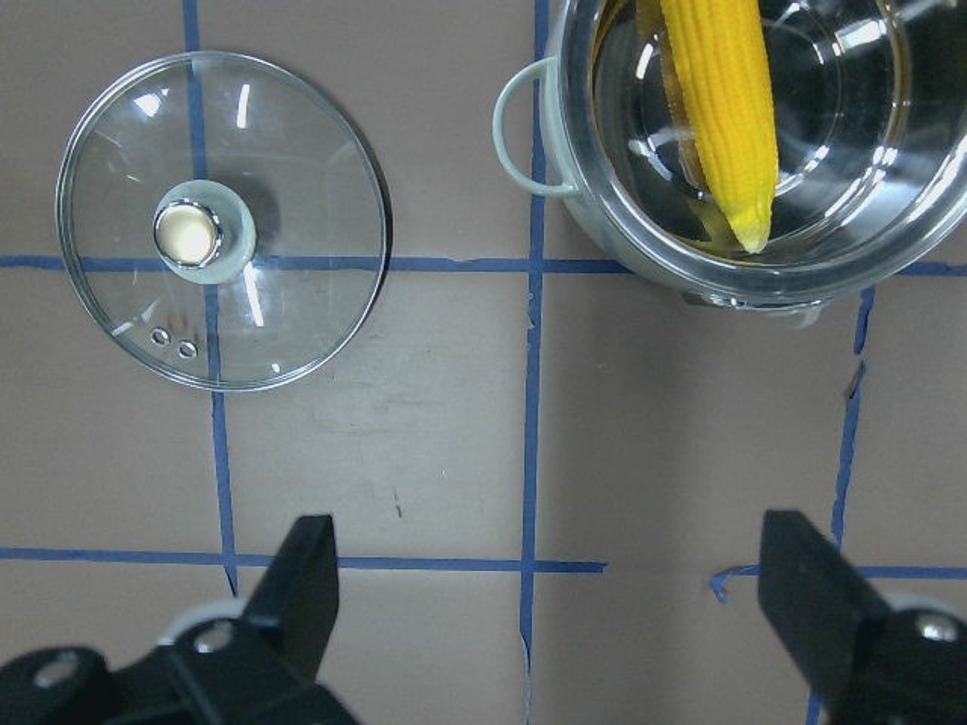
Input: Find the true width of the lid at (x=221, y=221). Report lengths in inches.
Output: 9.4 in.
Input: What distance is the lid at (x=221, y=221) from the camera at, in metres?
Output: 0.462 m.
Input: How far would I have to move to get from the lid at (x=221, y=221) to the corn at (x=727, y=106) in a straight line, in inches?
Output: 12.6 in.
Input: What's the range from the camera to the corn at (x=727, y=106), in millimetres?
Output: 398 mm.
